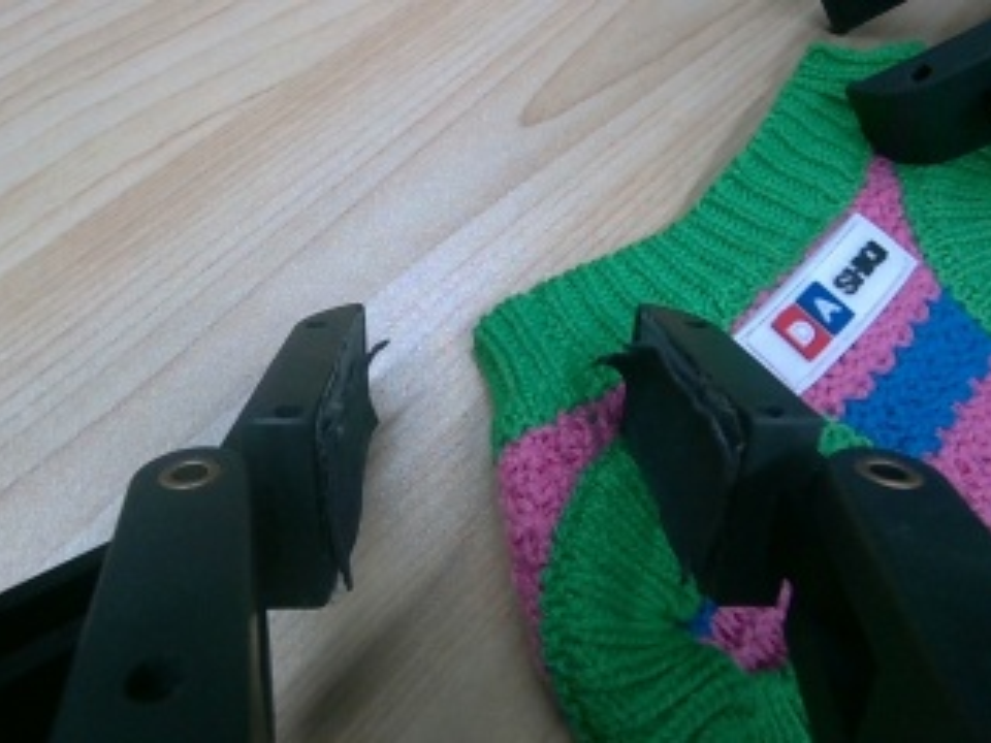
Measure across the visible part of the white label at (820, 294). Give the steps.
Real size ≈ 1.5 cm
Edges: (797, 270), (858, 332)
Size in pixels = √((858 − 797)² + (332 − 270)²) = 87 px
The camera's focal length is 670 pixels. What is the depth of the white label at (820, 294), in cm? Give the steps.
Distance = focal length × real size / size in pixels = 670 × 1.5 / 87 = 11.6 cm
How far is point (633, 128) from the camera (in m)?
0.140
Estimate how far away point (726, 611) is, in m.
0.088
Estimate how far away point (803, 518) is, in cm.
6.9
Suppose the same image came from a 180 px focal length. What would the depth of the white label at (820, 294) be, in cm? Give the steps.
Distance = focal length × real size / size in pixels = 180 × 1.5 / 87 = 3.1 cm
